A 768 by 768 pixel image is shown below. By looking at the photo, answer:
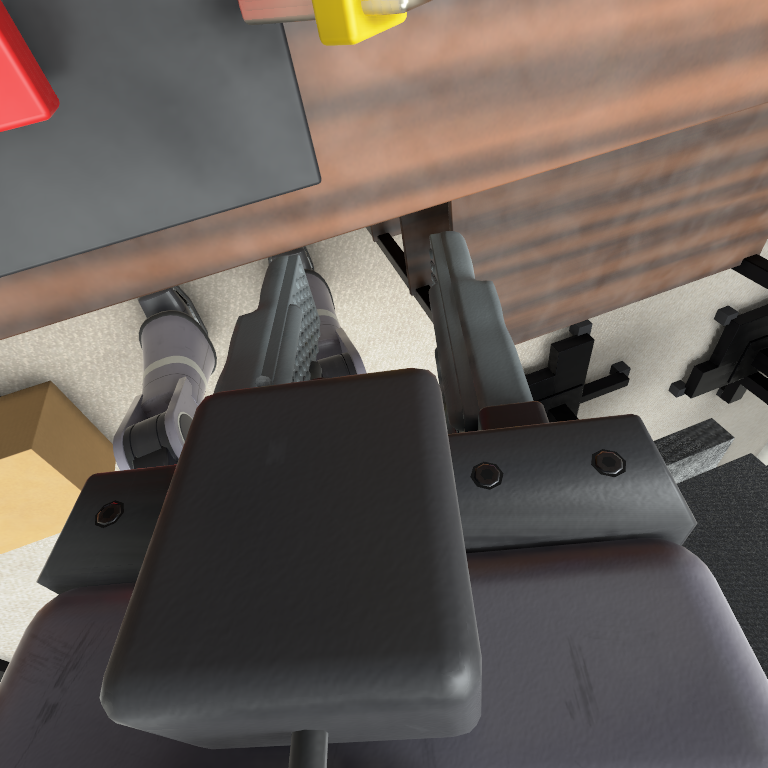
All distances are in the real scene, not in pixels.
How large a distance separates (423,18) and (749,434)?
3.358m

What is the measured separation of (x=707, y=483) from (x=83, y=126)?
1.412 meters

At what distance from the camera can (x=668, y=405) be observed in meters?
2.176

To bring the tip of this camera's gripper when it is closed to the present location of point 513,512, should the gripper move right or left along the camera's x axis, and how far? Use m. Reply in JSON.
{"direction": "right", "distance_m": 0.023}

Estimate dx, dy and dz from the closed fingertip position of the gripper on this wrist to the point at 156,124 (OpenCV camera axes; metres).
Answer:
(-0.074, -0.055, 0.004)

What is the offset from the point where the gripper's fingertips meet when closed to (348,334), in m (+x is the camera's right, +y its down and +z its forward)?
(-0.095, -0.104, 1.133)

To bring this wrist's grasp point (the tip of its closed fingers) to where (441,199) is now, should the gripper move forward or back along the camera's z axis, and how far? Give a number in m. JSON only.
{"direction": "forward", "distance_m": 0.144}

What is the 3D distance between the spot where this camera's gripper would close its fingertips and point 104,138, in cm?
10.3

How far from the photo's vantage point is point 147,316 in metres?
1.011

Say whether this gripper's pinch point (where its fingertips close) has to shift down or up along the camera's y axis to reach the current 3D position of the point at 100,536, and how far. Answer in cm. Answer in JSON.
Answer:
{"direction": "down", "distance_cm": 5.9}

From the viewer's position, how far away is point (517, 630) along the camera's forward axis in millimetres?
54

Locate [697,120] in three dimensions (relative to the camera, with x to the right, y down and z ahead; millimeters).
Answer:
(219, -184, 321)

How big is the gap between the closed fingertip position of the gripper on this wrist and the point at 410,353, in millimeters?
1262

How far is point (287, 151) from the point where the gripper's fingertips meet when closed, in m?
0.068

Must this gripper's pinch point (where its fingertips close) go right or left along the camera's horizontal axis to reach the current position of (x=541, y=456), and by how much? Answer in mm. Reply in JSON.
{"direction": "right", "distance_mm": 28}

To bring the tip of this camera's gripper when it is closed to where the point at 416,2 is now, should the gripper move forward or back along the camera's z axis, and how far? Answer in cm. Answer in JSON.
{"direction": "back", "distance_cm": 5.2}

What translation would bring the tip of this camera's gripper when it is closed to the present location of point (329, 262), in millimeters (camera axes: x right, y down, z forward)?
(-129, -262, 969)

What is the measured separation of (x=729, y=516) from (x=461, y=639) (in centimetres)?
138.0

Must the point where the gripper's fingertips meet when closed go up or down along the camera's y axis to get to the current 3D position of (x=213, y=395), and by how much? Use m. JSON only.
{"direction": "down", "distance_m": 0.036}

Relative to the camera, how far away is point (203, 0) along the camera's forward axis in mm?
141
